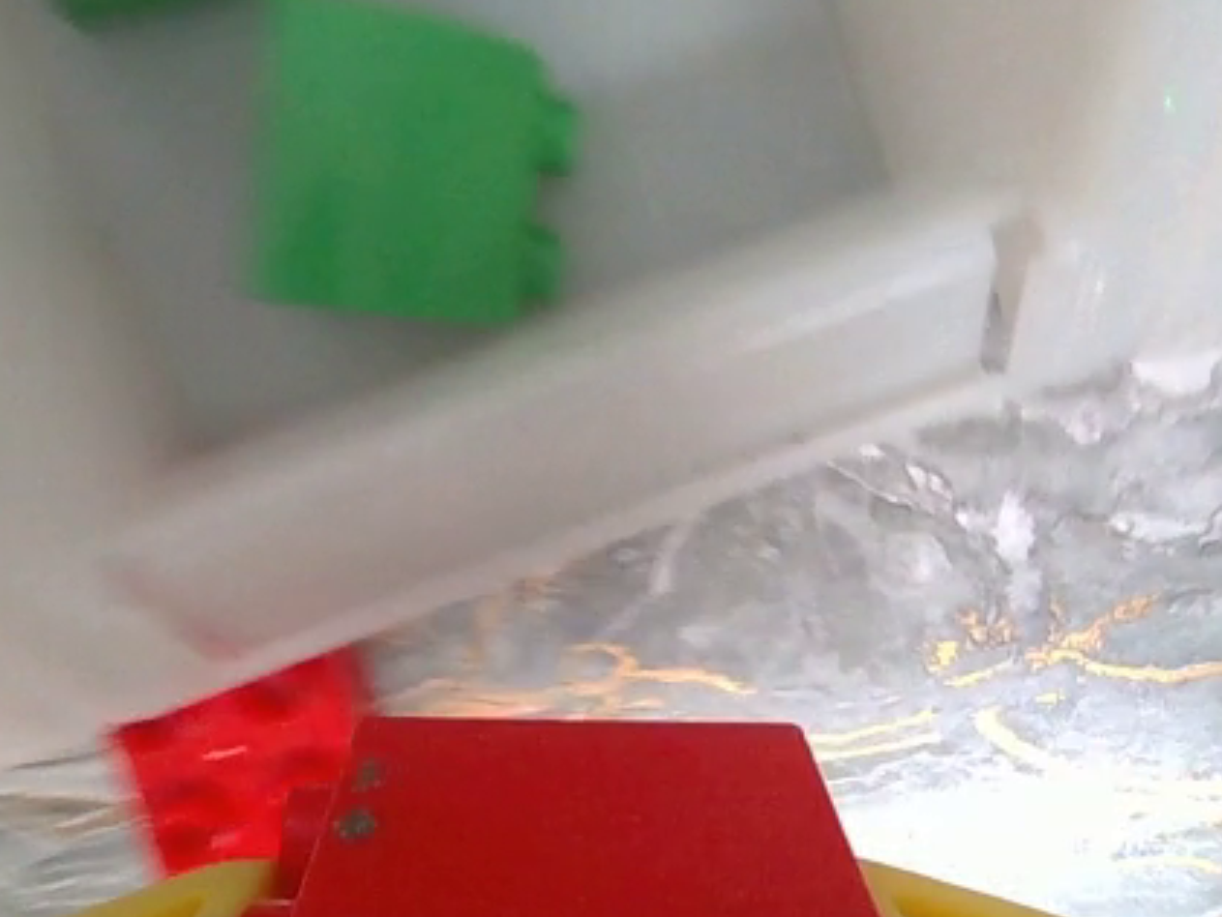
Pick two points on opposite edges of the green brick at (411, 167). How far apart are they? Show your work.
Real size ~ 3.2 cm
Endpoints: (396, 316), (428, 19)
Size in the image = sqrt((428 - 396)**2 + (316 - 19)**2) = 299 px
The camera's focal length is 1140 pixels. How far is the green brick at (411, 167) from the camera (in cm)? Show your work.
Depth = focal length * real size / size in the image = 1140 * 3.2 / 299 = 12.2 cm
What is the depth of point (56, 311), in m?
0.132
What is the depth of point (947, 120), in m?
0.119
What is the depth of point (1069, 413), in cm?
15.4
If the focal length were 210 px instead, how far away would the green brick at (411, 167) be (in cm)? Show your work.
Depth = focal length * real size / size in the image = 210 * 3.2 / 299 = 2.2 cm
